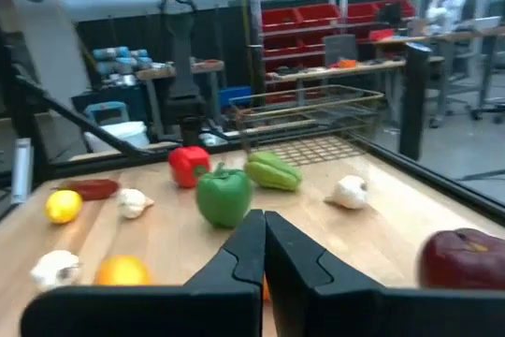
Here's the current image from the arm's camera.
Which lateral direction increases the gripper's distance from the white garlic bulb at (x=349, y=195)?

left

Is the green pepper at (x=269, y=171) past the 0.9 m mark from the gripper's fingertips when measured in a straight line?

no

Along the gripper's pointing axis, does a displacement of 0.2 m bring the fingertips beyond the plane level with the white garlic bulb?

no

